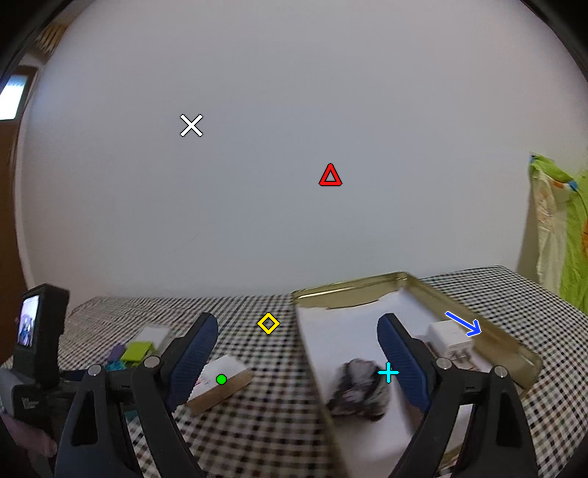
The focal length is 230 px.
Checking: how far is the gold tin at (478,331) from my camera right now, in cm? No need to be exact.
19 centimetres

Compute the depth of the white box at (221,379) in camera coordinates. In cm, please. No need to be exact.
19 centimetres

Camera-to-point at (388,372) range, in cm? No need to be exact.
21 centimetres

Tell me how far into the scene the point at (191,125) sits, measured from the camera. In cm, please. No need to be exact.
39 centimetres

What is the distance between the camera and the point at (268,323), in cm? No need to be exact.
35 centimetres

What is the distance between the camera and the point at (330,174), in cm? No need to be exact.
40 centimetres

